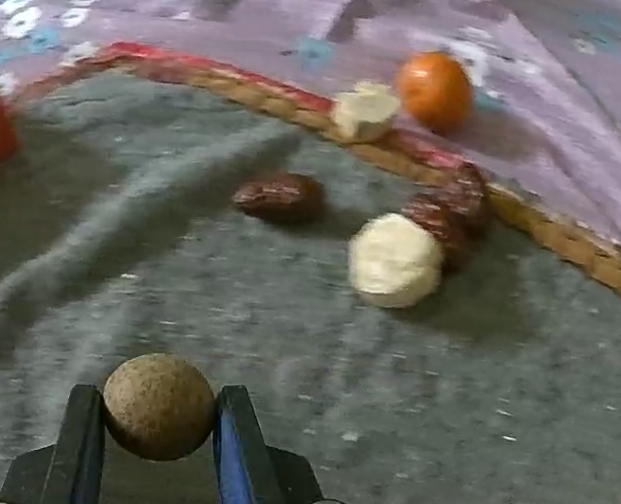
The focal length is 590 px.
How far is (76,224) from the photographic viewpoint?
20.3cm

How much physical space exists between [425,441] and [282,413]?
0.148 feet

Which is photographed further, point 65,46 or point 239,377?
point 65,46

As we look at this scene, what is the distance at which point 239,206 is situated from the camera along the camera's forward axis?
0.682ft

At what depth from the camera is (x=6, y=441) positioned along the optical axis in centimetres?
15.1

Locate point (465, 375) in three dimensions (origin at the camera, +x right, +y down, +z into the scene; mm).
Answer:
(52, 39, 184)

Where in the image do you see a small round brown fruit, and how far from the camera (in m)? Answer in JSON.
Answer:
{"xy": [159, 406], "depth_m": 0.106}

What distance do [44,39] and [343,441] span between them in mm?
267

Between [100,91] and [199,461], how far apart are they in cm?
17.4

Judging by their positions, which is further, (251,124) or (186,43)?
(186,43)

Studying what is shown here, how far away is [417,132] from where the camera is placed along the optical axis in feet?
0.832

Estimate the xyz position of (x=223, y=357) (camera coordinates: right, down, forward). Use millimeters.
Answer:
(-27, 33, 179)

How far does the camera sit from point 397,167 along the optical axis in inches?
9.13

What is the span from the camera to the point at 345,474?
0.529ft

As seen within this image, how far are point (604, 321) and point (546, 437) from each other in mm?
54

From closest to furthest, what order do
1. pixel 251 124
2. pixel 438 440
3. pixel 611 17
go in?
pixel 438 440, pixel 251 124, pixel 611 17

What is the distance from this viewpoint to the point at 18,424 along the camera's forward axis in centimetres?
15.5

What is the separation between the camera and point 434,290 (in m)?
0.202
